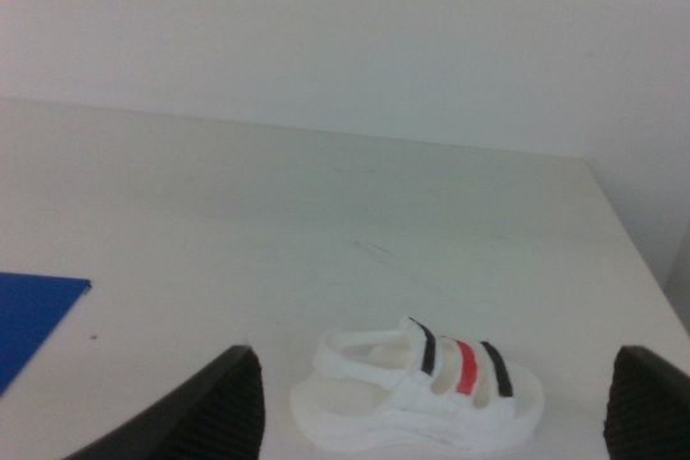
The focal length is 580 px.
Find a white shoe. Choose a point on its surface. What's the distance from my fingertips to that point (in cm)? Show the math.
Where the fingertips would meet: pixel (441, 382), depth ≈ 11.9 cm
White shoe: pixel (418, 392), depth ≈ 31.0 cm
Ahead = object depth - fingertip depth = 31.0 - 11.9 = 19.1 cm
Right of the fingertips ≈ -0.2 cm
Down from the fingertips ≈ 5.6 cm
Distance = √(ahead² + right² + down²) = √(19.1² + (-0.2)² + 5.6²) = 19.9 cm
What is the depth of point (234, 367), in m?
0.101
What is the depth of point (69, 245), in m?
0.415
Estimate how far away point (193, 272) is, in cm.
40.3
